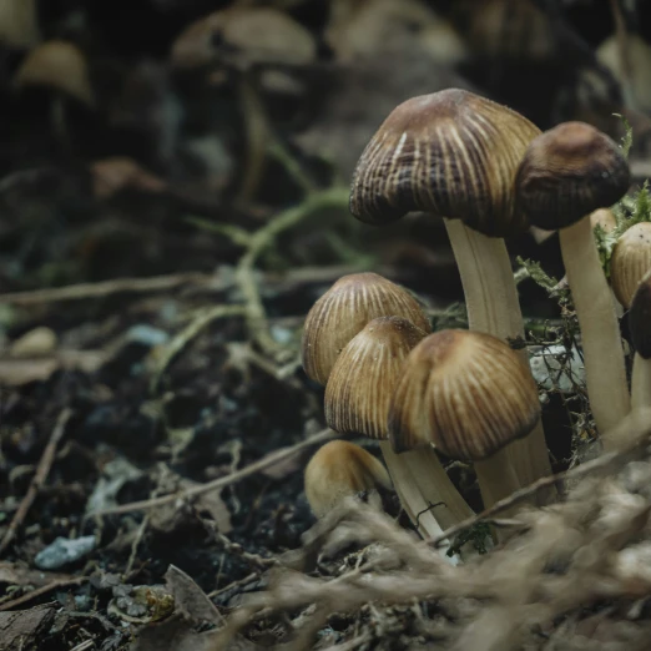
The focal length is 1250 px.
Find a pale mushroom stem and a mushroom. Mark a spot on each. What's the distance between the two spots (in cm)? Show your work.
Pale mushroom stem: pixel (501, 324), depth: about 20.9 cm
Mushroom: pixel (469, 201), depth: about 18.5 cm
Difference in the image plane: about 1.9 cm
Depth difference = 20.9 - 18.5 = 2.4 cm
Total distance = sqrt(difference in the image plane^2 + depth difference^2) = sqrt(1.9^2 + 2.4^2) = 3.1 cm
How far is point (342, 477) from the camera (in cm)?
22.4
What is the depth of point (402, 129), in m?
0.190
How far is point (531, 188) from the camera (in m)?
0.181
